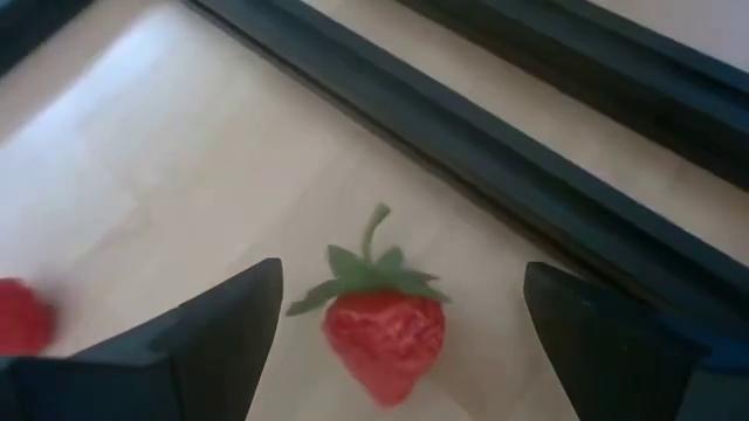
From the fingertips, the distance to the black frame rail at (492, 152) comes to 5.0 cm.
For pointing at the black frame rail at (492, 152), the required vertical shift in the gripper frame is up.
